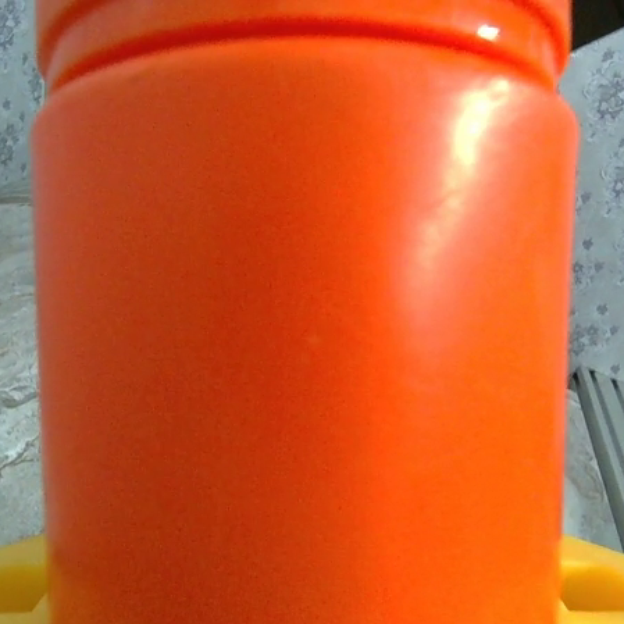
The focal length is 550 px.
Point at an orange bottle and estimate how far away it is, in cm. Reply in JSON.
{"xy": [306, 200], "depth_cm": 4.4}
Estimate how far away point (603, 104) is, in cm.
54.8
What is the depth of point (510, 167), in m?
0.05
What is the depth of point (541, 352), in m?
0.05
